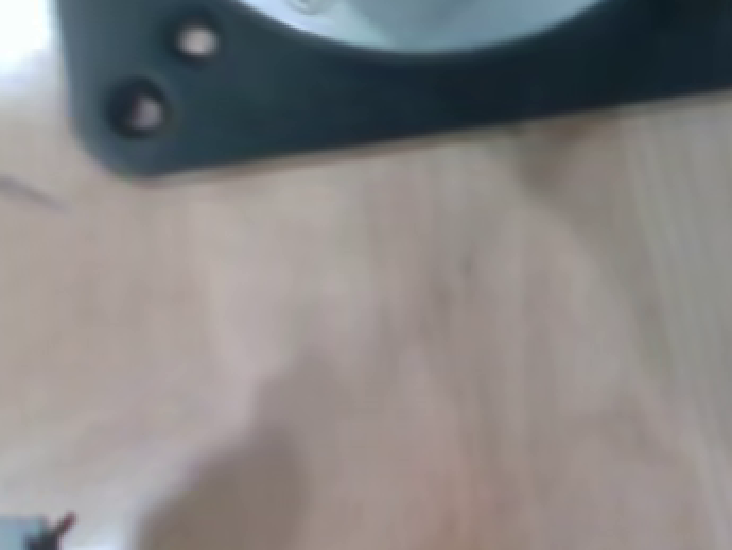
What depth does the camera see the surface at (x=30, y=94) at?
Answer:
~0.252 metres
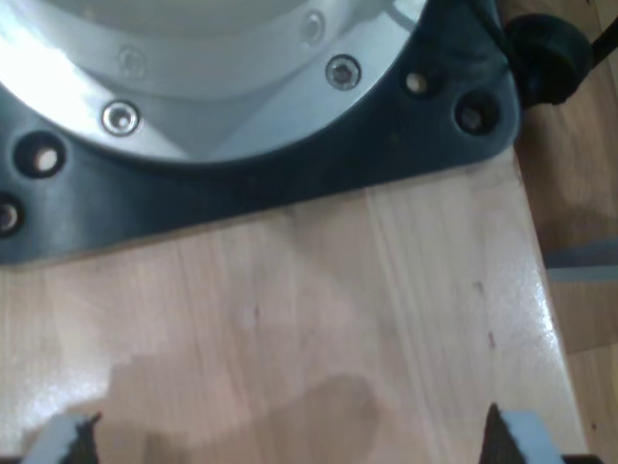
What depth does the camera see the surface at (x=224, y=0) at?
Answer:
~0.087 metres
